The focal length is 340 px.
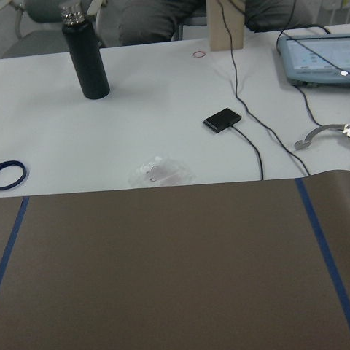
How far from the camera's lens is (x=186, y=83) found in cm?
84.1

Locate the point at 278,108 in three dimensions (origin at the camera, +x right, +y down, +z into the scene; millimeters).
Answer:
(226, -145, 743)

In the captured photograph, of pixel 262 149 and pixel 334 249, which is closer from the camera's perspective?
pixel 334 249

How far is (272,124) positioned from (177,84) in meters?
0.267

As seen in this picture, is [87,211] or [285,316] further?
[87,211]

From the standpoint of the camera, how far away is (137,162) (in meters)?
0.661

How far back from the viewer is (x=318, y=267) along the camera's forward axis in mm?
389

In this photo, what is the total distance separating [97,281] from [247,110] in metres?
0.502

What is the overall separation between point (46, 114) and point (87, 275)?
0.513 m

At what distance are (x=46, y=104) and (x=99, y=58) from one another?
178 mm

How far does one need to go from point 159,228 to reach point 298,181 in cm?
21.3

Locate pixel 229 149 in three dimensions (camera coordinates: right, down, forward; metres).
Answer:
(0.106, -0.050, 0.663)

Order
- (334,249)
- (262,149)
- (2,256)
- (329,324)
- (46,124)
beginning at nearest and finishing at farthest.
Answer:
1. (329,324)
2. (334,249)
3. (2,256)
4. (262,149)
5. (46,124)

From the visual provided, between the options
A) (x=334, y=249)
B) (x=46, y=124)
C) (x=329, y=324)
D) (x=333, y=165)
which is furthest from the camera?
(x=46, y=124)

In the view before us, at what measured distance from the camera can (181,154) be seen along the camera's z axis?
665mm

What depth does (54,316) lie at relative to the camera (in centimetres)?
37.2

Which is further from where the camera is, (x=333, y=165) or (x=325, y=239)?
(x=333, y=165)

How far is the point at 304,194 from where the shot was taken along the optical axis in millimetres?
470

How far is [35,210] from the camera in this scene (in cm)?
49.6

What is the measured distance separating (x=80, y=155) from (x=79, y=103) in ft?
0.613

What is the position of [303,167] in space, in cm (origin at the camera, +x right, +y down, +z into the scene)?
(23.0, -1.4, 61.1)

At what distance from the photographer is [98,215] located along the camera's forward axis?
18.81 inches

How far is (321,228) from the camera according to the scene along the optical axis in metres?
0.432
